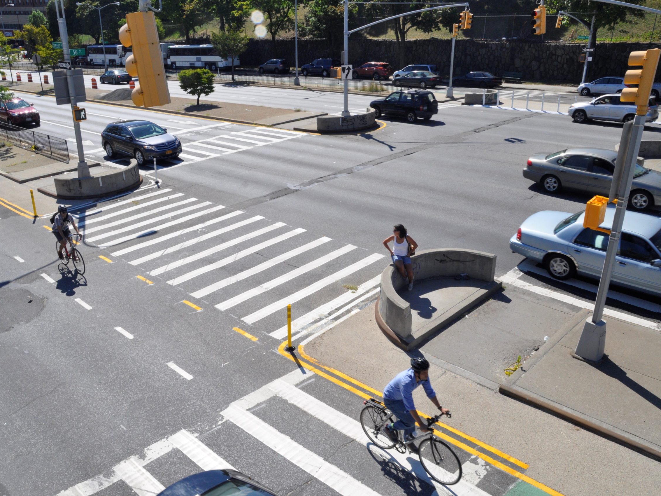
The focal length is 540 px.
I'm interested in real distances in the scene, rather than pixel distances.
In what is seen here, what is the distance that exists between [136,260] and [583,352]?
11.0 m

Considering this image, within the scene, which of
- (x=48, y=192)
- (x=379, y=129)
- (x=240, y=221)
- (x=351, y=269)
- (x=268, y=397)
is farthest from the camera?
(x=379, y=129)

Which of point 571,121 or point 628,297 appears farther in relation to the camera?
point 571,121

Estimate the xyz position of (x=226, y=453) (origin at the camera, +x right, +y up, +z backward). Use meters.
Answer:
(-1.49, -2.92, -7.64)

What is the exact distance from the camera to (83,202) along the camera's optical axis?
65.7 feet

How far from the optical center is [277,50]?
247 feet

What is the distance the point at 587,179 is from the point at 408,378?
45.6 feet

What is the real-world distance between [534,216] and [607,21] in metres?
40.0

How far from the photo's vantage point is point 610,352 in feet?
32.6

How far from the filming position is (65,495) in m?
6.97

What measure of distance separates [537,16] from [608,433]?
1995 centimetres

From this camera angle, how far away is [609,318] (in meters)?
11.1

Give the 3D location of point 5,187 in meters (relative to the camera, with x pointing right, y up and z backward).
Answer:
(-13.38, 2.49, -21.82)

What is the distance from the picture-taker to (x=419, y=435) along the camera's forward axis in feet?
24.6

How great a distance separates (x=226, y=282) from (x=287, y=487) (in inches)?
266

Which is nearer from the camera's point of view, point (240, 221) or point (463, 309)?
point (463, 309)

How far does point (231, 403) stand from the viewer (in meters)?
8.74

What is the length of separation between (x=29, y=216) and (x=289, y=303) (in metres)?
11.7

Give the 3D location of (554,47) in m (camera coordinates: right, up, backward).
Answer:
(21.32, 19.14, -52.15)

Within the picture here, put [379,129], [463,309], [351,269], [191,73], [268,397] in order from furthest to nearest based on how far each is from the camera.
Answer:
[191,73], [379,129], [351,269], [463,309], [268,397]

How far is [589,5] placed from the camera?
148ft

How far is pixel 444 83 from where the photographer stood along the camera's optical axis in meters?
52.6

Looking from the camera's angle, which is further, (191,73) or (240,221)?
(191,73)
